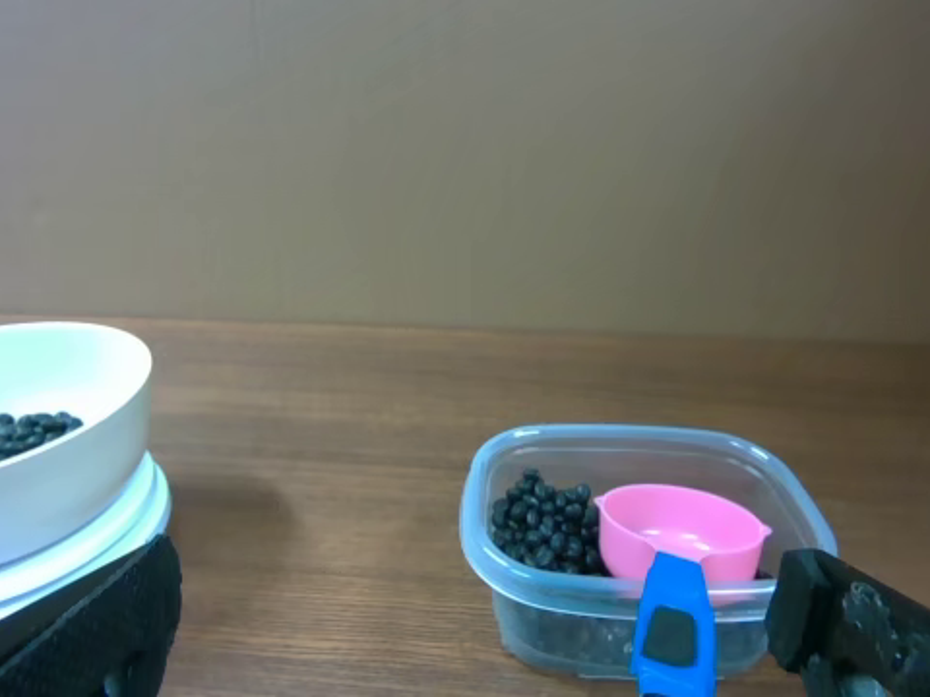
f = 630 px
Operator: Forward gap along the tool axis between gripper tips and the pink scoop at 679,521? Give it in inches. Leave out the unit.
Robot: 7.2
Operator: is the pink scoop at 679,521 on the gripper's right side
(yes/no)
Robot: yes
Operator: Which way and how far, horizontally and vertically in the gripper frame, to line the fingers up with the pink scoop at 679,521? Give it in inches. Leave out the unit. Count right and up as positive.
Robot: (3.8, -5.6)
